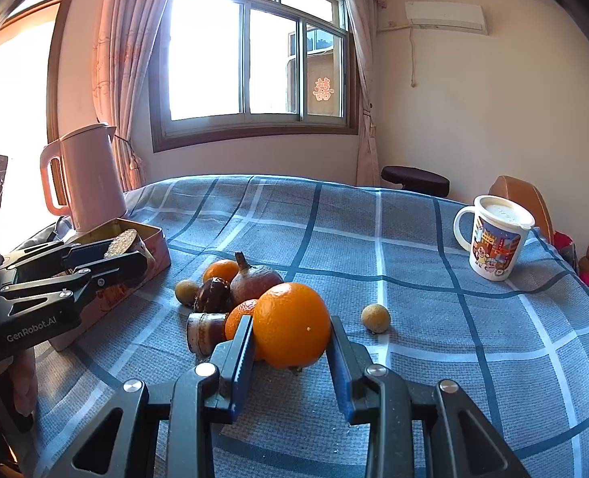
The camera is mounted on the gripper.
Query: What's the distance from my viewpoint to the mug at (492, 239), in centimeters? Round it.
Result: Around 24 cm.
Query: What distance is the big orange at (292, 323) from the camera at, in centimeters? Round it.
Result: Around 9 cm.
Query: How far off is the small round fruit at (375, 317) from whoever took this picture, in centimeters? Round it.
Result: Around 19 cm.
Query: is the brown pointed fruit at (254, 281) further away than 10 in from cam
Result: No.
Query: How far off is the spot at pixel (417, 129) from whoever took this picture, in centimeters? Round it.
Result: Around 201 cm.
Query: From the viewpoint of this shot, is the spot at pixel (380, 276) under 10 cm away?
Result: No.
